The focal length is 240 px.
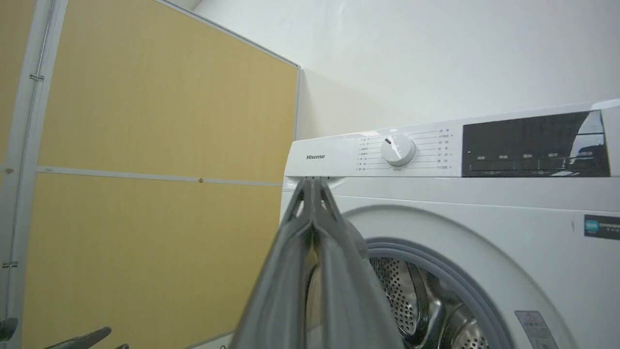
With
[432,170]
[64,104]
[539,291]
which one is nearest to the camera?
[539,291]

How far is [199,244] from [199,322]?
33.2cm

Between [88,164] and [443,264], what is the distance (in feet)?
3.432

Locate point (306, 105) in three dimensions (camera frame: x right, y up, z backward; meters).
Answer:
(-0.010, 0.382, -1.342)

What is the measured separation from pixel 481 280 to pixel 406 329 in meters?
0.535

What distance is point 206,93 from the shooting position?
1039mm

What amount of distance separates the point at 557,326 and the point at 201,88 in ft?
3.980

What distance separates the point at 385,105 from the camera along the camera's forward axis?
3.383ft

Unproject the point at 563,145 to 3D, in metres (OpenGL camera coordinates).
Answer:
(0.327, 0.037, -0.290)

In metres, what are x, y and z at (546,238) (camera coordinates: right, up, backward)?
(0.292, -0.080, -0.279)

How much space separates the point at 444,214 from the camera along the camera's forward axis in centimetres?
36.7

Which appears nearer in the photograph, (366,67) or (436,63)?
(436,63)

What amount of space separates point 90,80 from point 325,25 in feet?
3.601

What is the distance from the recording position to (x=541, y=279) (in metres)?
0.278

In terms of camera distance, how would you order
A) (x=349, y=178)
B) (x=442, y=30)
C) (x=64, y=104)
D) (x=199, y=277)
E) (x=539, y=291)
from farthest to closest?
(x=199, y=277) → (x=442, y=30) → (x=64, y=104) → (x=349, y=178) → (x=539, y=291)

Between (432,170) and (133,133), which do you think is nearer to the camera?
(432,170)

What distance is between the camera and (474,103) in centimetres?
80.9

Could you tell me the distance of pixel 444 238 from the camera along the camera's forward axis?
0.374 meters

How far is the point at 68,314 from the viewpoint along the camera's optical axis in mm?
721

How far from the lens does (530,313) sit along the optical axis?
0.293 m

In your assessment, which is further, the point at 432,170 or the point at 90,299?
the point at 90,299

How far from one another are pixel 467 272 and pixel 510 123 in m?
0.228

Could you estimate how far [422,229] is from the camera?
0.398 metres
